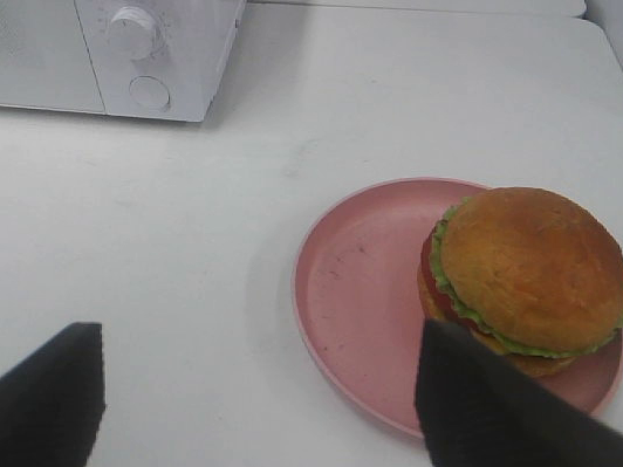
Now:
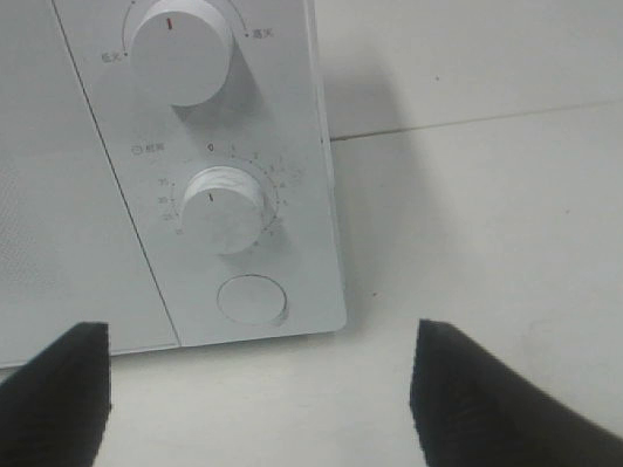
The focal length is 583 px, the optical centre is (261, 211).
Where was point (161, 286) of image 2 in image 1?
[96, 72]
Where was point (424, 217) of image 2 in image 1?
[287, 69]
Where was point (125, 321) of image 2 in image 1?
[73, 90]
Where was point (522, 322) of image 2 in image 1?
[306, 138]
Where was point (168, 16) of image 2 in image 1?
out of view
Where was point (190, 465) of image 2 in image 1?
[99, 175]
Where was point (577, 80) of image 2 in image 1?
out of view
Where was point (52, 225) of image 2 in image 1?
[34, 21]
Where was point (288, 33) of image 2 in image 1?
out of view
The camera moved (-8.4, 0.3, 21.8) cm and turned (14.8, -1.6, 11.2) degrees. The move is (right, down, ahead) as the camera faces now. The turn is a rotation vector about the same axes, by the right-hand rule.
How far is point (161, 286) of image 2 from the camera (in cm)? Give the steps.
In image 1: (96, 72)
Lens distortion: small
Without the rotation = (96, 72) rotated by (-14.8, 1.6, -11.2) degrees = (108, 257)
Disparity in x = 108 − 161 = -53 px
Pixels from centre = 108 − 261 = -153 px
Depth = (focal length × move right − pixels from centre × move ahead) ÷ disparity = (583 × (-8.4) − (-153) × 21.8) ÷ (-53) = (-4897.2 − (-3335.4)) ÷ (-53) = -1561.8 ÷ (-53) = 29.5 cm
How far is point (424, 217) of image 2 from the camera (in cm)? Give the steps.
In image 1: (287, 69)
Lens distortion: small
Without the rotation = (287, 69) rotated by (-14.8, 1.6, -11.2) degrees = (289, 217)
Disparity in x = 289 − 424 = -135 px
Pixels from centre = 289 − 261 = 28 px
Depth = (focal length × move right − pixels from centre × move ahead) ÷ disparity = (583 × (-8.4) − 28 × 21.8) ÷ (-135) = (-4897.2 − 610.4) ÷ (-135) = -5507.6 ÷ (-135) = 40.8 cm
